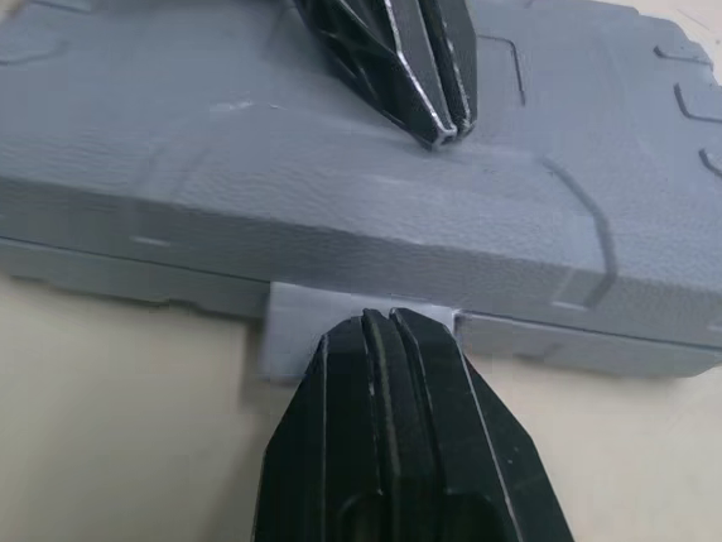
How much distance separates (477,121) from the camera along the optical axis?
10.6 cm

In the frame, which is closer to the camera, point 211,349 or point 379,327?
point 379,327

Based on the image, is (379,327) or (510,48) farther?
(510,48)

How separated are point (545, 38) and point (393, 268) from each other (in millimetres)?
92

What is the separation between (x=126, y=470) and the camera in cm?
9.8

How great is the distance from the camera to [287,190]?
8.8cm

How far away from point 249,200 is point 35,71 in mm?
54

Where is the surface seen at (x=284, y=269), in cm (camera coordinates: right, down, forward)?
(-1.5, 0.0, 9.5)

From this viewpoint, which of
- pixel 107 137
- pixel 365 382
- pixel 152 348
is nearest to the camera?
pixel 365 382

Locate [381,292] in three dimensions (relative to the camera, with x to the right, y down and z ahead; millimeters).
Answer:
(4, 4, 98)

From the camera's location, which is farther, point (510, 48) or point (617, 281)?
point (510, 48)

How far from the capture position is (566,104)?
117 millimetres

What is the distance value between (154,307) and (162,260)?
24 millimetres

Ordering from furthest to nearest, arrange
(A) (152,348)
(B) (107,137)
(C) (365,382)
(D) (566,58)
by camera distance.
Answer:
(D) (566,58)
(A) (152,348)
(B) (107,137)
(C) (365,382)

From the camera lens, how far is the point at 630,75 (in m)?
0.130

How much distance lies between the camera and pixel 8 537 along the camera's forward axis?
9.1cm

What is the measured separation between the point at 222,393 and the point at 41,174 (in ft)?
0.179

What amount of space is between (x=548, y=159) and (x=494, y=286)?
30 mm

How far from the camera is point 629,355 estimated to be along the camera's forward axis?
0.365 ft

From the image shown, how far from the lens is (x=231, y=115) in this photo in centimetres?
9.6

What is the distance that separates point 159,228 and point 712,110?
131mm

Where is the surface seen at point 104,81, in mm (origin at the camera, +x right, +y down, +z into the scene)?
(-51, -38, 98)

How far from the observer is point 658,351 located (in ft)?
0.357
